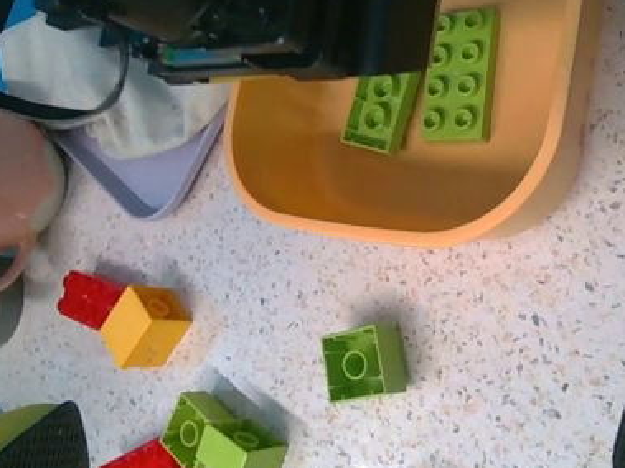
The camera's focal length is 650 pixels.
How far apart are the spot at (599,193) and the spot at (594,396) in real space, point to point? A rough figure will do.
~82 mm

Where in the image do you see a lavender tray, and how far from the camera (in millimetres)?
(149,173), 441 mm

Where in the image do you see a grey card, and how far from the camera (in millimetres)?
no grey card visible

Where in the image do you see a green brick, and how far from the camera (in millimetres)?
(363,363), 308 mm

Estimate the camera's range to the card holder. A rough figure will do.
no card holder in this image

